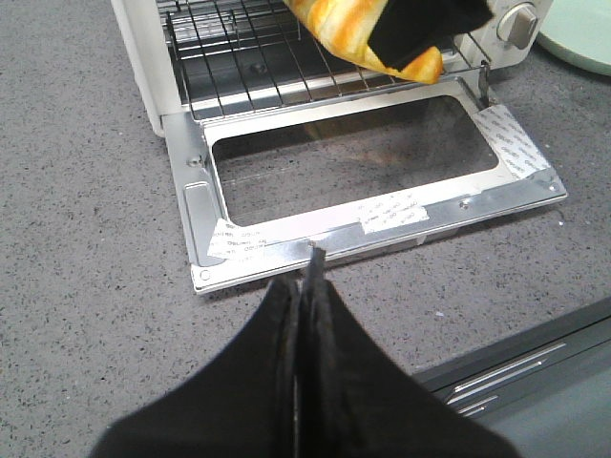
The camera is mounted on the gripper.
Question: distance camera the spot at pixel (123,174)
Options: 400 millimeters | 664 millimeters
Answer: 400 millimeters

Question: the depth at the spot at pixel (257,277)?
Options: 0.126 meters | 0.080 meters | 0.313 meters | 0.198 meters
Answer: 0.313 meters

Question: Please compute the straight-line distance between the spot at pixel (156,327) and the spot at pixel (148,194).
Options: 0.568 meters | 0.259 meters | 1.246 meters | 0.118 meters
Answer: 0.118 meters

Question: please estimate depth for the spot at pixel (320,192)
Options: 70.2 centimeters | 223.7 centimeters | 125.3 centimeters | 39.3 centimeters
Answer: 39.3 centimeters

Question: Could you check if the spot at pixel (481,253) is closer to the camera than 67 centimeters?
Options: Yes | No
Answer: Yes

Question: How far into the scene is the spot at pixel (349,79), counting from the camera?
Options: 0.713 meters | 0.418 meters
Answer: 0.418 meters

